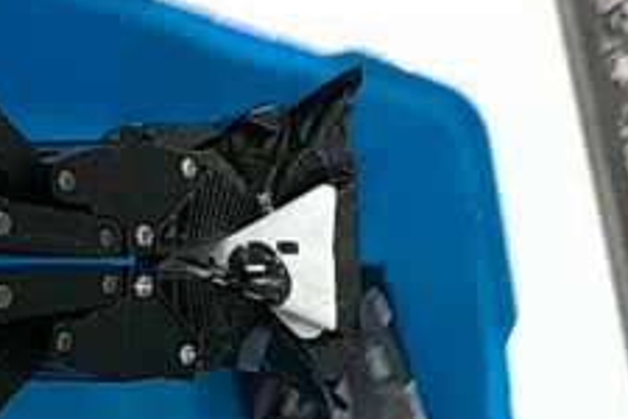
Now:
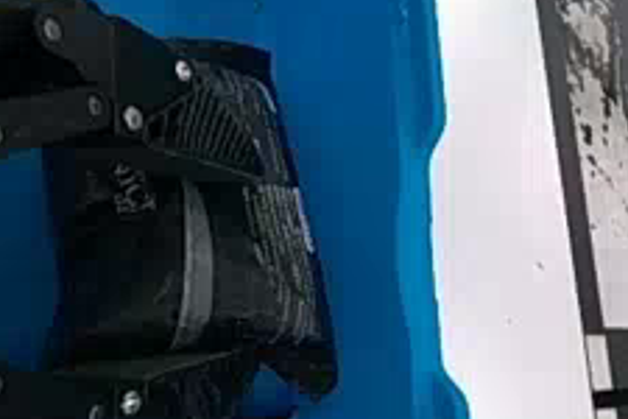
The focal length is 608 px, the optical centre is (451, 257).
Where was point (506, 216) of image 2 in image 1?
[569, 341]
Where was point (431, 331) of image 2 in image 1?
out of view
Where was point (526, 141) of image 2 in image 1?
[582, 269]
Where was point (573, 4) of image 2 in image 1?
[623, 57]
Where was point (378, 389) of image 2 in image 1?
out of view
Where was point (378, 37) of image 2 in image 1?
[461, 251]
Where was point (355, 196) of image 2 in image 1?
[452, 376]
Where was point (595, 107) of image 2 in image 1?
out of view
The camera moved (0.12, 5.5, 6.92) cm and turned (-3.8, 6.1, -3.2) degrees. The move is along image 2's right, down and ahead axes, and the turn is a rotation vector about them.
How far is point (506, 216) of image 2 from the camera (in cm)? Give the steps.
Same point in image 1: (569, 341)
Lens distortion: small
With the camera's turn undone = (569, 341) rotated by (3.8, -6.1, 3.2) degrees = (499, 304)
Disparity in y = 304 - 216 = 88 px
Pixels from centre = 304 - 257 = 47 px
Depth = (focal length × move down - pixels from centre × move ahead) / disparity = (608 × 5.5 - 47 × 6.92) / 88 = (3344 - 325.24) / 88 = 3018.76 / 88 = 34.3 cm
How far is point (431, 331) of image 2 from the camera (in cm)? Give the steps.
Same point in image 1: out of view, so can't triangulate
Estimated depth ≈ 18.9 cm
